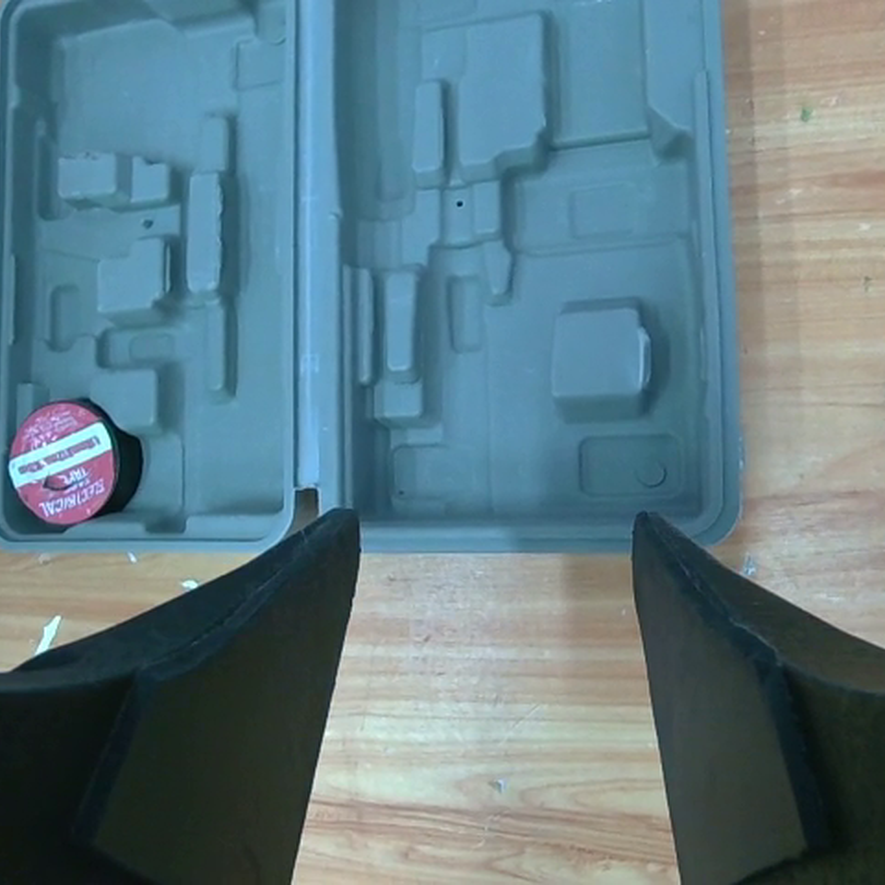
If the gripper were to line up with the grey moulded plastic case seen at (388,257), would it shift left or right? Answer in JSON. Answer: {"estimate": "left"}
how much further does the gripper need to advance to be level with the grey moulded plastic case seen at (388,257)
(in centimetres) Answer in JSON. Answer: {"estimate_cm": 10.7}
